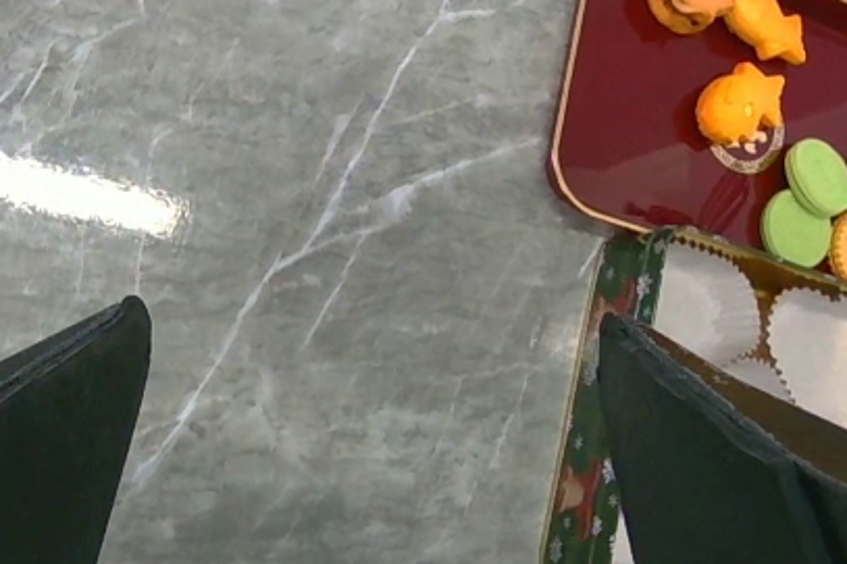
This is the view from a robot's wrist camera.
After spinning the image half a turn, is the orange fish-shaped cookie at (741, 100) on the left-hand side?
yes
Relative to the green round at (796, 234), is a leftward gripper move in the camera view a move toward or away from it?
away from
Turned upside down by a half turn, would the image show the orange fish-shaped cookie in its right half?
no
